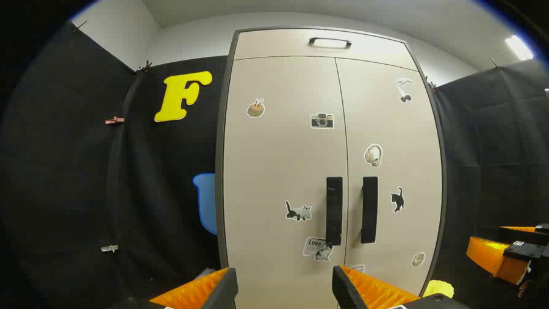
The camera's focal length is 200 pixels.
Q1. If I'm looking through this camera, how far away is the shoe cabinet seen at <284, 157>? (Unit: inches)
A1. 15.3

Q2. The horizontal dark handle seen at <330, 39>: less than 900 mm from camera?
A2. yes

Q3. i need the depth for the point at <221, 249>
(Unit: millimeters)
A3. 362

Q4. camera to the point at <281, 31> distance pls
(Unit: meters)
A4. 0.467

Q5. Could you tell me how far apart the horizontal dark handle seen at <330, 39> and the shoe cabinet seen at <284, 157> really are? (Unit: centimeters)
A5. 40.1

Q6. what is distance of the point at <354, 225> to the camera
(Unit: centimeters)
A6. 34.3

